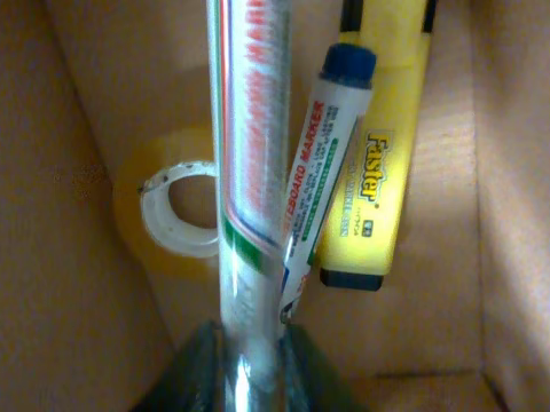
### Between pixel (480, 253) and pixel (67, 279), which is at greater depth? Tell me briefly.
Pixel (480, 253) is deeper.

